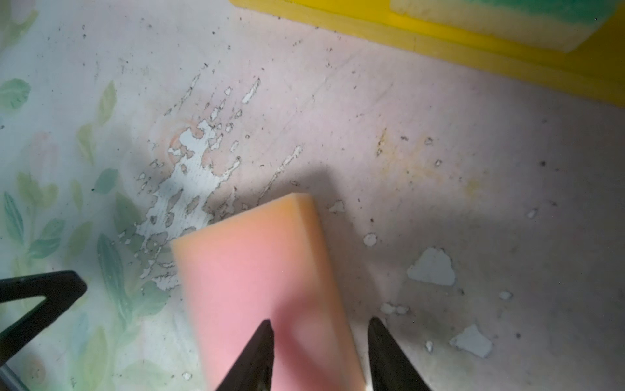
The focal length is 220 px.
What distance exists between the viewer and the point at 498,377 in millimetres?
101

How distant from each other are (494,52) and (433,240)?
3.13 inches

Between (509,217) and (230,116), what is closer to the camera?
(509,217)

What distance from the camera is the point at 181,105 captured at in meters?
0.145

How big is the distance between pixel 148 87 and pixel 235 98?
0.071 meters

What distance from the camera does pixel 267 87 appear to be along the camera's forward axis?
128 mm

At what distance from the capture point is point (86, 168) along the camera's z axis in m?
0.169

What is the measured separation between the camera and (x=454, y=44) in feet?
0.310

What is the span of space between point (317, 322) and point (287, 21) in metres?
0.150

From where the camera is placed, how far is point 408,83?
0.109m

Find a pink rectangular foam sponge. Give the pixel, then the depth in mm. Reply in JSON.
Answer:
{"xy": [253, 270], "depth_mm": 107}

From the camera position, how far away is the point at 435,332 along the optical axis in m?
0.108

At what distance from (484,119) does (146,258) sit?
0.712 ft

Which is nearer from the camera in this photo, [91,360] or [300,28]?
[300,28]

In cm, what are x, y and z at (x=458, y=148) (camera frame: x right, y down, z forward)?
(6.6, -2.5, 10.4)

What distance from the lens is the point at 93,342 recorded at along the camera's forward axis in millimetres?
171

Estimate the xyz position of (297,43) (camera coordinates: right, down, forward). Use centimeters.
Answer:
(-1.1, -8.5, 12.3)
